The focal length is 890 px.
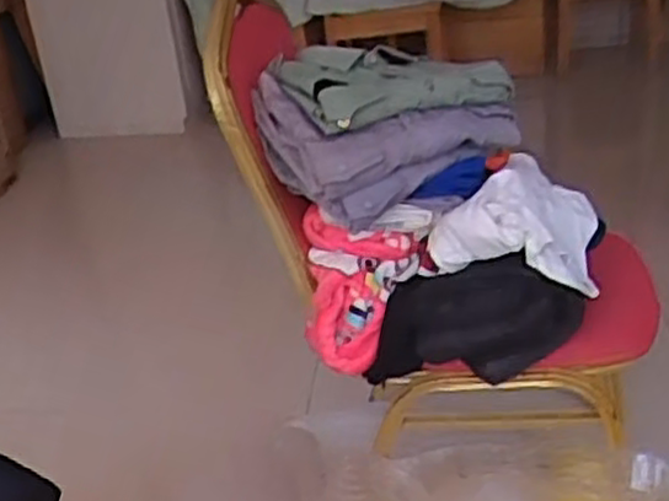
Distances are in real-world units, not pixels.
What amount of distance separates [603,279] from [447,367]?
246 mm

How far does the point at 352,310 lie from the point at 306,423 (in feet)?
1.95

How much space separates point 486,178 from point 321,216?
229 millimetres

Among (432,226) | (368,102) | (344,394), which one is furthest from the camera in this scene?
(344,394)

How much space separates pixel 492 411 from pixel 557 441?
10.8 cm

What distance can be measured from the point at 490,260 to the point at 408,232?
120mm

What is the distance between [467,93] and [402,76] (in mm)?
90

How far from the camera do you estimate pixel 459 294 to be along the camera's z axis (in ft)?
3.93

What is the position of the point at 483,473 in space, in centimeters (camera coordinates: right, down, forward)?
(21.4, 32.0, 128.0)

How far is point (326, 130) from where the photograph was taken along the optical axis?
3.648ft

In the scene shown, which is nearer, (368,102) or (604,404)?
(368,102)

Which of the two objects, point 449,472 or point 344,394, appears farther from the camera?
point 344,394

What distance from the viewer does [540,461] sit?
129.4 centimetres

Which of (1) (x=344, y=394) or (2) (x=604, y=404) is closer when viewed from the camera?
(2) (x=604, y=404)

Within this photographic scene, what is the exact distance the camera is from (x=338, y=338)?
1.25 meters

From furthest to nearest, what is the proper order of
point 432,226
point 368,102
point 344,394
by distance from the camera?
1. point 344,394
2. point 432,226
3. point 368,102

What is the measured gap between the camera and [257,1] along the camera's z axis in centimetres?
129.2

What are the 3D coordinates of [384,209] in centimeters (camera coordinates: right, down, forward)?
(6.3, -5.2, 112.9)

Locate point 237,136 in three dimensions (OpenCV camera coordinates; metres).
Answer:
(-0.128, -0.151, 1.178)

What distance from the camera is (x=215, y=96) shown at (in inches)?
45.95

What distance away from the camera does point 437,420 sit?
1.30m

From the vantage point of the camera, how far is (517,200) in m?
1.14

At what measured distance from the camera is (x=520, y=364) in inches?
47.71
